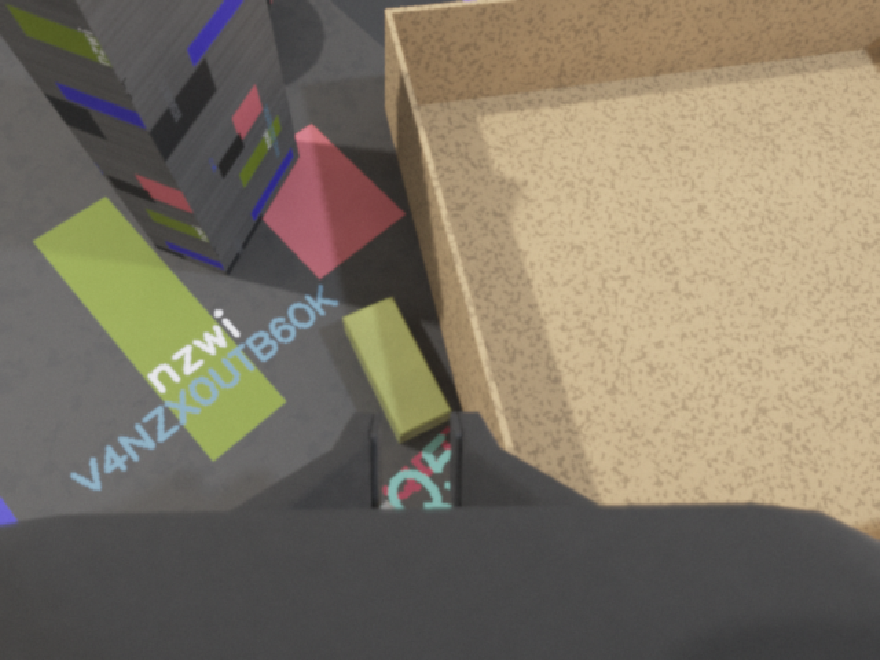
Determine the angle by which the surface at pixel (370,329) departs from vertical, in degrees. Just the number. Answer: 90
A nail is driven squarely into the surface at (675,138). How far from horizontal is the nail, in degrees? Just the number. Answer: 90
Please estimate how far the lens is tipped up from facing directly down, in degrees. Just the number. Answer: 22
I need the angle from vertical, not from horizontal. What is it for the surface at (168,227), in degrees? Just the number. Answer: 0
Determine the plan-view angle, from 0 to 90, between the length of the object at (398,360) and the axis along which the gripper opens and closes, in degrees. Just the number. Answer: 64
